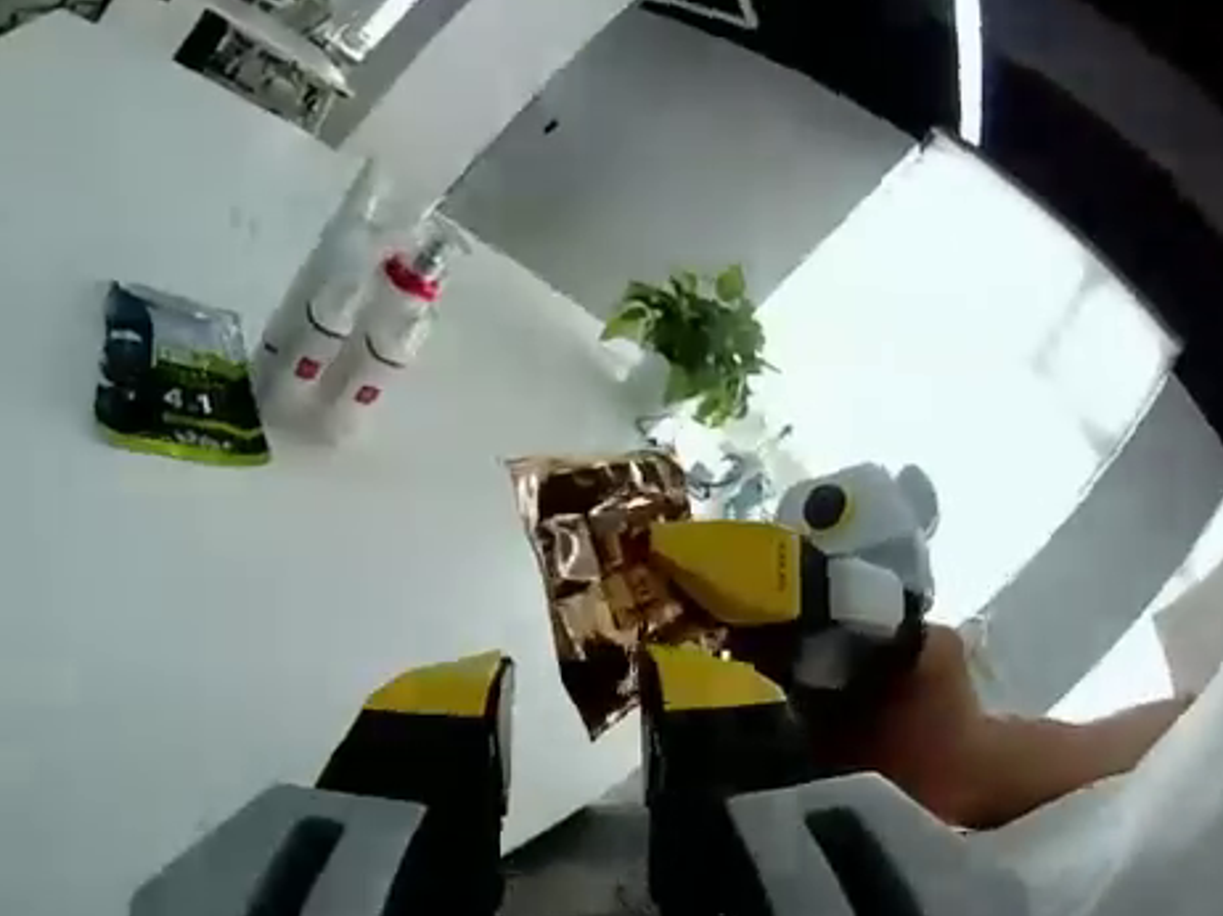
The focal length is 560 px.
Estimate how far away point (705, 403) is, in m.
1.208
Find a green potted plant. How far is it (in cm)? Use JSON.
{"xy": [697, 324], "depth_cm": 114.0}
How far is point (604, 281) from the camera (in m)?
2.964
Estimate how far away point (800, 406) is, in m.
2.367
